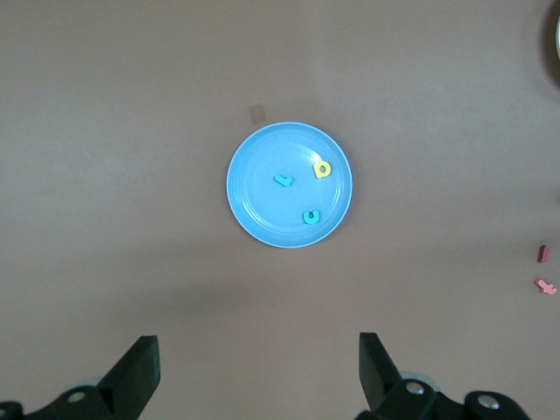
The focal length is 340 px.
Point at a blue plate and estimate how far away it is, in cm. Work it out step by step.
Pixel: (289, 199)
Endpoints: (227, 184), (352, 184)
Size in the image = 352 - 227 = 125 px
True size: about 19.6 cm
Depth = focal length * true size / size in the image = 340 * 19.6 / 125 = 53.3 cm
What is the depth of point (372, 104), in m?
0.535
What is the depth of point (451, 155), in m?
0.540
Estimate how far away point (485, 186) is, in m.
0.543
